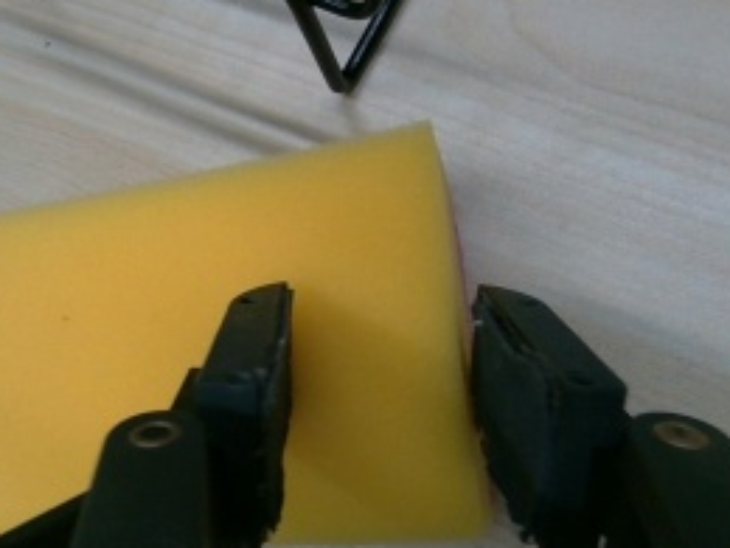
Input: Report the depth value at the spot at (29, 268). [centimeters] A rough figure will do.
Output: 12 cm
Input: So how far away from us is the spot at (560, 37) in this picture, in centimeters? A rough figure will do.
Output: 14 cm
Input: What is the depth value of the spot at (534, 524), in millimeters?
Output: 73 mm
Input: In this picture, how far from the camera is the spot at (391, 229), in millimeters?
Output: 95 mm
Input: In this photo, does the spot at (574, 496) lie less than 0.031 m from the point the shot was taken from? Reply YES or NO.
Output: NO
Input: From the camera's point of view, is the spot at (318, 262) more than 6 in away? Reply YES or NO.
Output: NO
